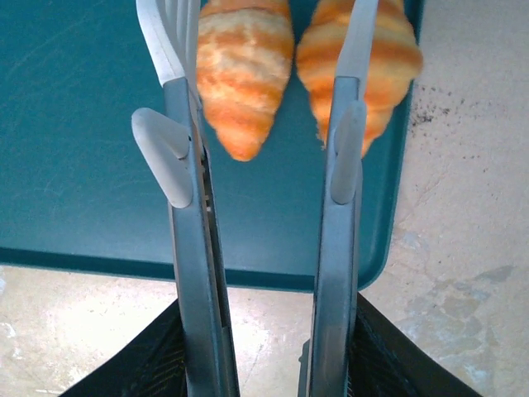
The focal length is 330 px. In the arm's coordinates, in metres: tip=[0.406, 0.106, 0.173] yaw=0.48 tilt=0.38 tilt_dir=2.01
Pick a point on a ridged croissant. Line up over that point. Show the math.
Ridged croissant: at (395, 64)
Going straight down, the gripper lands at: (267, 216)
Offset right in the picture ≈ 0.078 m
Offset up in the picture ≈ 0.100 m
Picture right, in the arm's axes = (cos(yaw), sin(yaw)) = (cos(0.48), sin(0.48)) = (0.887, 0.462)
Picture up, in the arm's axes = (-sin(yaw), cos(yaw)) = (-0.462, 0.887)
Move = offset right × picture right + offset up × picture up = 0.078 × (0.887, 0.462) + 0.100 × (-0.462, 0.887) = (0.023, 0.125) m
Target = tip + move = (0.406, 0.106) + (0.023, 0.125) = (0.429, 0.231) m
Length of the move = √(0.023² + 0.125²) = 0.127 m
Lined up before the move (within 0.02 m)? 0.127 ≥ 0.02, so no
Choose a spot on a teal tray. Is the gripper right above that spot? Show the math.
Teal tray: at (83, 206)
Going straight down, the gripper lands at: (267, 216)
Offset right in the picture ≈ -0.144 m
Offset up in the picture ≈ 0.011 m
Picture right, in the arm's axes = (cos(yaw), sin(yaw)) = (cos(0.48), sin(0.48)) = (0.887, 0.462)
Picture up, in the arm's axes = (-sin(yaw), cos(yaw)) = (-0.462, 0.887)
Move = offset right × picture right + offset up × picture up = -0.144 × (0.887, 0.462) + 0.011 × (-0.462, 0.887) = (-0.133, -0.057) m
Target = tip + move = (0.406, 0.106) + (-0.133, -0.057) = (0.273, 0.049) m
Length of the move = √((-0.133)² + (-0.057)²) = 0.145 m
Lined up (within 0.02 m)? 0.145 ≥ 0.02, so no
